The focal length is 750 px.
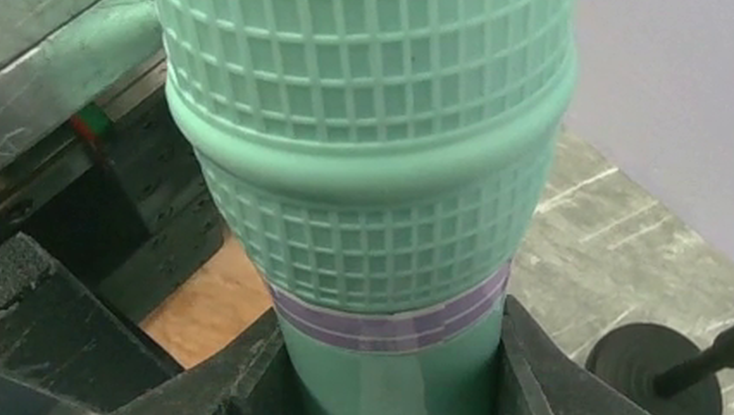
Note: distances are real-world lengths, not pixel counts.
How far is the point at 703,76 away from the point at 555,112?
0.536 m

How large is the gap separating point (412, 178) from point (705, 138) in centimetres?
57.7

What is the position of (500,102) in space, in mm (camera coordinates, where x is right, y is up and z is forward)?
(13, 10, 69)

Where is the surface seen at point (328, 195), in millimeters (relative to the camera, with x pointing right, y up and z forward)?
(-4, 1, 72)

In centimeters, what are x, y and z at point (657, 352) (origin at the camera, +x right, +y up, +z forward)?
(22.5, -11.2, 56.0)

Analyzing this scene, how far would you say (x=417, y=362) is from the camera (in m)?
0.096

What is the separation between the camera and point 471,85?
0.218 ft

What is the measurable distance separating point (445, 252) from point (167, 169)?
0.100 metres

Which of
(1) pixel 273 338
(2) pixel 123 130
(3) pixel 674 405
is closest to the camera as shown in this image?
(1) pixel 273 338

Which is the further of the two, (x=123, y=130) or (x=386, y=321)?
(x=123, y=130)

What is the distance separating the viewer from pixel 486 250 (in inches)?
3.26

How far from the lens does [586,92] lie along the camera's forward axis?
0.637 m

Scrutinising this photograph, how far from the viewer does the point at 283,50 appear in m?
0.064

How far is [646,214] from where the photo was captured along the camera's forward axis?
639mm

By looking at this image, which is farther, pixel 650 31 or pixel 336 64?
pixel 650 31

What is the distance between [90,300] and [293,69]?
9.5 centimetres

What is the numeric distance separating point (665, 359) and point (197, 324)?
349 mm

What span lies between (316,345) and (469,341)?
20 mm

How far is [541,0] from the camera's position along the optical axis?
66mm

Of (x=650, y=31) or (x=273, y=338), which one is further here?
(x=650, y=31)

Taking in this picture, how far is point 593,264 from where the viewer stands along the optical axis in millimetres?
606

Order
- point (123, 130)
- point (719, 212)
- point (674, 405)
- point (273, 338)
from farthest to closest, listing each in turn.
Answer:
point (719, 212) → point (674, 405) → point (123, 130) → point (273, 338)

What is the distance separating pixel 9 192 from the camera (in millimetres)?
138
